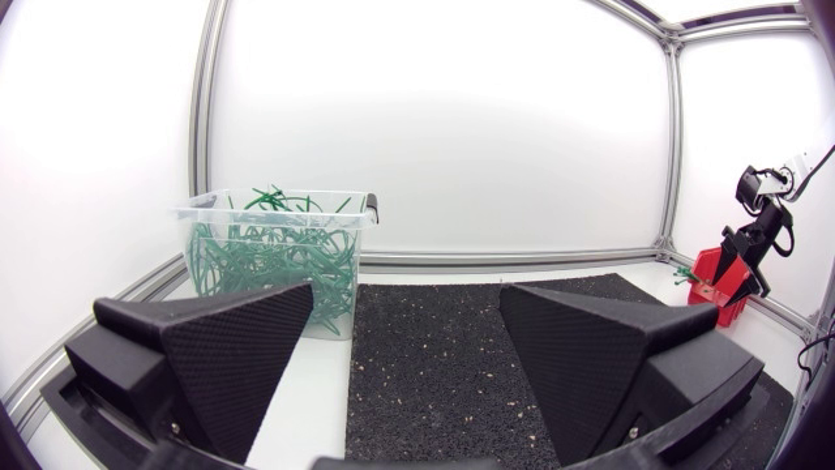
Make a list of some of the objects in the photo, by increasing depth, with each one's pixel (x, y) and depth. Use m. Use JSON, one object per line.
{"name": "black speckled rubber mat", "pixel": [436, 372], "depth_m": 0.294}
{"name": "clear plastic bin", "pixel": [234, 240], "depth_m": 0.309}

